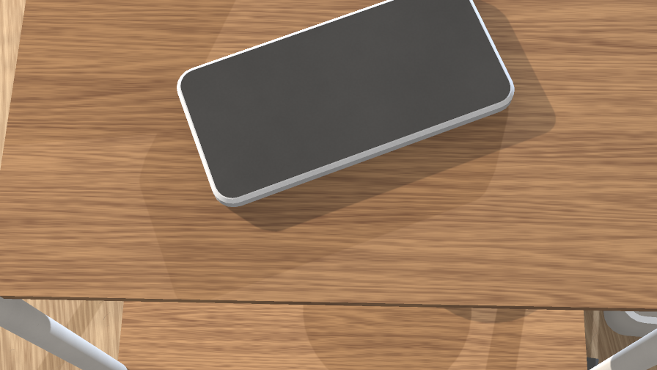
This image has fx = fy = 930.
depth of the phone located at (340, 95):
41.9 cm
depth of pixel (477, 78):
41.9 cm
depth of pixel (474, 60):
42.2 cm
depth of pixel (364, 295):
39.6 cm
depth of pixel (507, 98):
41.6 cm
